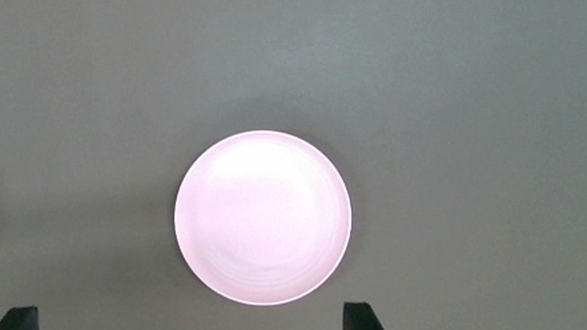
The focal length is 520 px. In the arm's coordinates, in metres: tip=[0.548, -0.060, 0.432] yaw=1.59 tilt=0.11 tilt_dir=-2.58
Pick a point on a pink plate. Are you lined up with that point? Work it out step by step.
Pink plate: pixel (262, 206)
Spot straight below the gripper: (234, 171)
Error right in the image ≈ 0.032 m
Error up in the image ≈ -0.042 m
Image right, in the arm's axes = (cos(yaw), sin(yaw)) = (cos(1.59), sin(1.59)) = (-0.019, 1.000)
Image up, in the arm's axes = (-sin(yaw), cos(yaw)) = (-1.000, -0.019)
Move = error right · image right + error up · image up = 0.032 · (-0.019, 1.000) + (-0.042) · (-1.000, -0.019) = (0.041, 0.033) m
New position = tip + move = (0.548, -0.060) + (0.041, 0.033) = (0.589, -0.027) m
Length of the move = √(0.041² + 0.033²) = 0.053 m
Lined up (within 0.02 m)? 0.053 ≥ 0.02, so no
